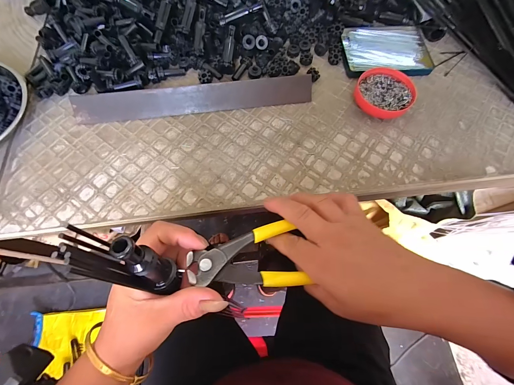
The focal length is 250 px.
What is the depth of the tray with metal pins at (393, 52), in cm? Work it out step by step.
Endpoints: (343, 52), (428, 49)
Real size ≈ 13.3 cm
Apparent size = √((428 - 343)² + (52 - 49)²) = 85 px
Distance from the camera = focal length × real size / apparent size = 250 × 13.3 / 85 = 39.1 cm
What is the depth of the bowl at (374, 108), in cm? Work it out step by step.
Endpoints: (353, 93), (416, 93)
Real size ≈ 8.9 cm
Apparent size = 416 - 353 = 63 px
Distance from the camera = focal length × real size / apparent size = 250 × 8.9 / 63 = 35.3 cm
